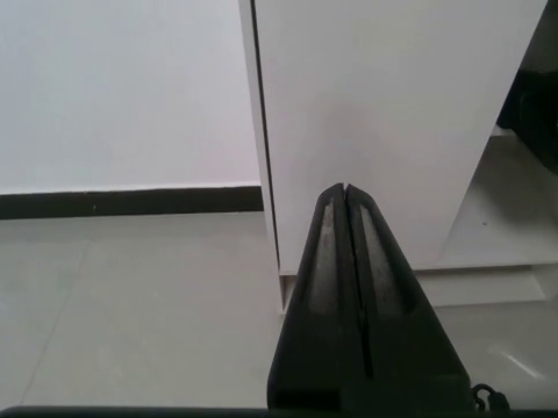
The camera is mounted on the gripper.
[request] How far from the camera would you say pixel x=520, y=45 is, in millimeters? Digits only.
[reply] 277
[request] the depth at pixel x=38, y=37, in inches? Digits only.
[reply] 20.6
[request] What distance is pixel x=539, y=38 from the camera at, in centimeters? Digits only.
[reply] 49.0
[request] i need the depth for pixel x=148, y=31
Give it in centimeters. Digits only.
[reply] 51.2
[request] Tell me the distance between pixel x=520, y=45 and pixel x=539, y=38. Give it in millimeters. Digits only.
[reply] 294
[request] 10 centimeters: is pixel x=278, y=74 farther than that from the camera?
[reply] Yes.
